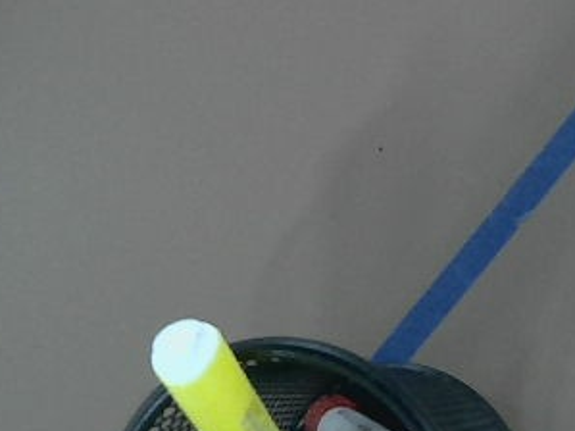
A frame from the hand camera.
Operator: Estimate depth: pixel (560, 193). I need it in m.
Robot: About 0.278 m.
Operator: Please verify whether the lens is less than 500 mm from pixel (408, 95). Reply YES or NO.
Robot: YES.
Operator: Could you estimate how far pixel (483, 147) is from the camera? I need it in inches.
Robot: About 11.4 in.
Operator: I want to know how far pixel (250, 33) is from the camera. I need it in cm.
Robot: About 33.3 cm.
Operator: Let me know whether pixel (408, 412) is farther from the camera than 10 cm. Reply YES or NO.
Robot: YES.
